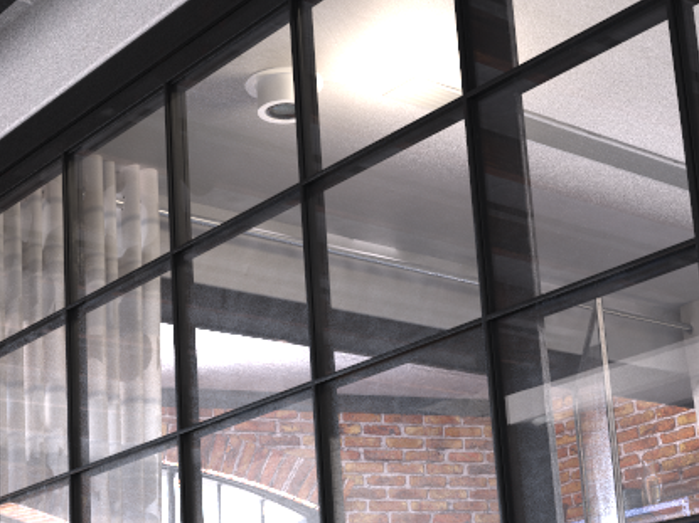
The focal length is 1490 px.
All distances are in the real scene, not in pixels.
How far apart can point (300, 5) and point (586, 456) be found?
3.76 ft

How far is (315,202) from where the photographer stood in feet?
8.98

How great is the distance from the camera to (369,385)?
8.32ft

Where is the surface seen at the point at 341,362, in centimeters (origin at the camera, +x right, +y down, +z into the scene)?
(-1, 18, 260)

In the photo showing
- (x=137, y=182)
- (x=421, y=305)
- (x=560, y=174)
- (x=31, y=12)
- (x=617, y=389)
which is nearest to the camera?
(x=617, y=389)

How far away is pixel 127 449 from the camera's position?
3079 mm

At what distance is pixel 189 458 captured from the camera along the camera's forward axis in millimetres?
2923

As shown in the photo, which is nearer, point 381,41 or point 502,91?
point 502,91

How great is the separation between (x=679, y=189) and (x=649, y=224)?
0.22ft

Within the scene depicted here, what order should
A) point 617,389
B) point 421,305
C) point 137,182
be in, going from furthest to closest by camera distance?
point 137,182 → point 421,305 → point 617,389

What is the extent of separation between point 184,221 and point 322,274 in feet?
1.61

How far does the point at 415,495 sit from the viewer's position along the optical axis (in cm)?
240

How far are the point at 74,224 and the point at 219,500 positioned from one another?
89 cm

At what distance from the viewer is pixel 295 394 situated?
269 centimetres

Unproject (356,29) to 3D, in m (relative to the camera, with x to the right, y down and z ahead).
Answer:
(0.01, -0.41, 2.73)

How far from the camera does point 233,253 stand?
2.92 metres

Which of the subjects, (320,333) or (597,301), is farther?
(320,333)

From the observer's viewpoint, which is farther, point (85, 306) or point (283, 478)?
point (85, 306)

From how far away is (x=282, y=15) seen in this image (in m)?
2.92

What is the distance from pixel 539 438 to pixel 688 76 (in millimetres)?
564

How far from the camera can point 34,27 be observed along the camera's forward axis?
12.0ft

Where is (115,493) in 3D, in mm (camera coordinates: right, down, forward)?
(-490, 487, 3113)

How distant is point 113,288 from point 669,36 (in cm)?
150
